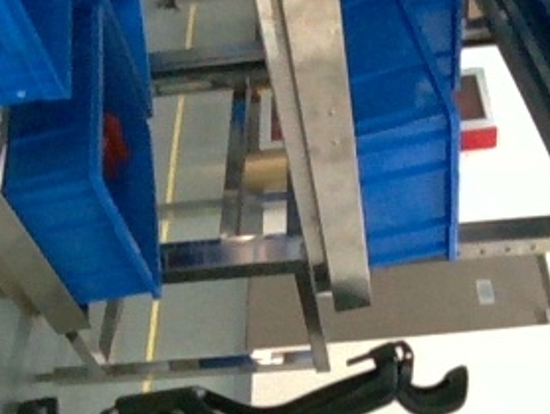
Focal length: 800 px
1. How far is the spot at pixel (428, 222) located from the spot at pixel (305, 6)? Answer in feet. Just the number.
1.6
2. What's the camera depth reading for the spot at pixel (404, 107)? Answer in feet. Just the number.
4.0
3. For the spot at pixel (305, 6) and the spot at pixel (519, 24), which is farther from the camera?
spot at pixel (519, 24)
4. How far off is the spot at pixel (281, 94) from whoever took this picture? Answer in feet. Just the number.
3.8
